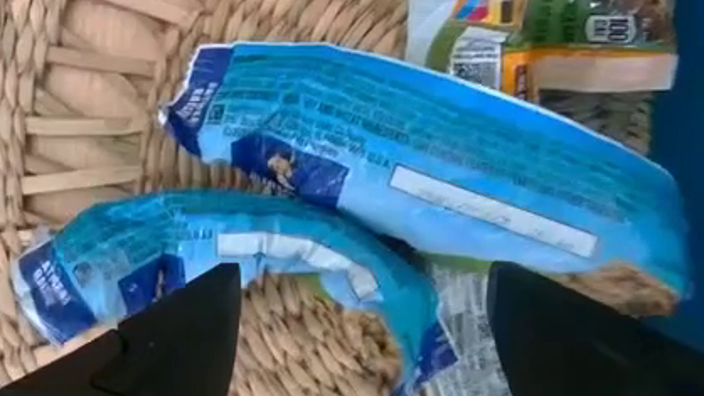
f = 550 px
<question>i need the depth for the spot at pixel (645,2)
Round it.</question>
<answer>14 cm</answer>
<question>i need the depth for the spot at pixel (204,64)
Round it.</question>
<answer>13 cm</answer>
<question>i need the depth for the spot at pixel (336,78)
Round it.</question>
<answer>12 cm</answer>
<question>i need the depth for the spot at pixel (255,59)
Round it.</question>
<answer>13 cm</answer>
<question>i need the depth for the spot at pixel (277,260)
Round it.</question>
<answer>12 cm</answer>
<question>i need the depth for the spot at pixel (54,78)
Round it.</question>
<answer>14 cm</answer>
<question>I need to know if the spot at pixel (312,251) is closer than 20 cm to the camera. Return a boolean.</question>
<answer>true</answer>
